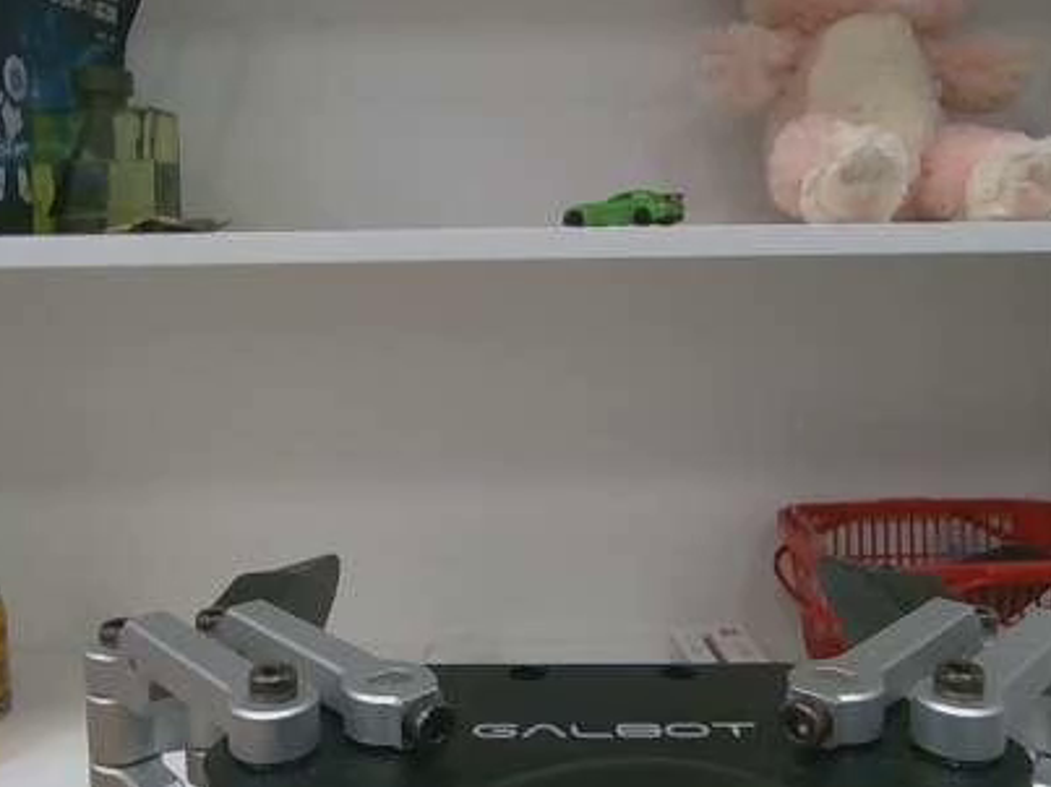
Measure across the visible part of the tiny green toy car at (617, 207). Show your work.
Real size: about 7.4 cm
Opposite edges: (572, 207), (684, 207)
Size in pixels = 684 - 572 = 112 px
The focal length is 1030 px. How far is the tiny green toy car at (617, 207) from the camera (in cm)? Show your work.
Depth = focal length * real size / size in pixels = 1030 * 7.4 / 112 = 68.1 cm
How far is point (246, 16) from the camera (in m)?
0.816
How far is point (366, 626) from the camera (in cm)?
86.3
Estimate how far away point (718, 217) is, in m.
0.841
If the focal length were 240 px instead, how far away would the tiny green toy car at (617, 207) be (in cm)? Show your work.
Depth = focal length * real size / size in pixels = 240 * 7.4 / 112 = 15.9 cm
